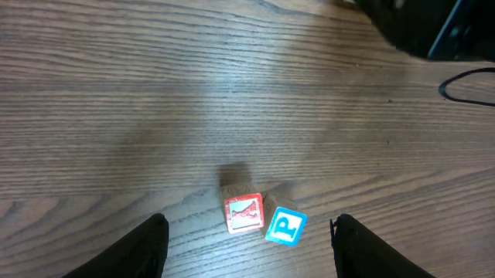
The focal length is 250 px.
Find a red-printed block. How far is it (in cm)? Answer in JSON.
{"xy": [244, 216], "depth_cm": 19.9}
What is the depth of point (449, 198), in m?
0.282
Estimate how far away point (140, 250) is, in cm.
7.3
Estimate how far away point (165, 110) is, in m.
0.203
